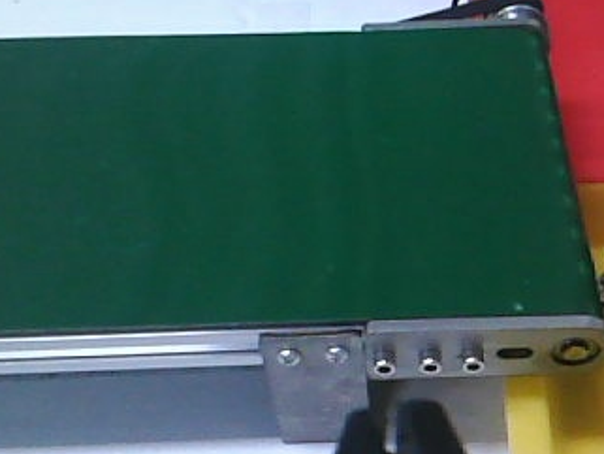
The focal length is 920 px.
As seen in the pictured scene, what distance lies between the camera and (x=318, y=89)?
365 mm

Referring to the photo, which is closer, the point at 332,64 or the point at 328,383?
the point at 328,383

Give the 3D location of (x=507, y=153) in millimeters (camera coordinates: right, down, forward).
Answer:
(75, -27, 335)

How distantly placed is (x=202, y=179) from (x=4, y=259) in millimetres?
71

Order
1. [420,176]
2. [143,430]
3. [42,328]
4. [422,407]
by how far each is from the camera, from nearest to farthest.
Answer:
1. [422,407]
2. [42,328]
3. [420,176]
4. [143,430]

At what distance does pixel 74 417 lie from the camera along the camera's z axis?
0.36 metres

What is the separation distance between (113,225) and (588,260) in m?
0.16

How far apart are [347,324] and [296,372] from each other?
0.03 meters

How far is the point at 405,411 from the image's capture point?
0.11 m

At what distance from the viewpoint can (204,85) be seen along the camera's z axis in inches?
14.65

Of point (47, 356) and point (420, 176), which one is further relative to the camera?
point (420, 176)

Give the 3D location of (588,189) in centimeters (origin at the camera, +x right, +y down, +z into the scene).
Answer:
(11.8, -1.6, 37.5)

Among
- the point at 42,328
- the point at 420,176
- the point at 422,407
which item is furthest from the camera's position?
the point at 420,176

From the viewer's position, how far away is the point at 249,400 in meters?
0.36

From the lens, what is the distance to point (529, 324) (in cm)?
28.5

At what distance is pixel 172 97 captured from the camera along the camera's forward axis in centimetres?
37.0

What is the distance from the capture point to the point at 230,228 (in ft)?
1.06

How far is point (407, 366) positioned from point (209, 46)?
165 millimetres

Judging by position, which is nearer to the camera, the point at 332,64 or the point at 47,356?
the point at 47,356

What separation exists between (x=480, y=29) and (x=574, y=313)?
0.15 metres

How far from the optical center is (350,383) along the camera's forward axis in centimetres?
31.0

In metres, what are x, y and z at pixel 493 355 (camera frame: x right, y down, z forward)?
(0.062, 0.041, 0.293)
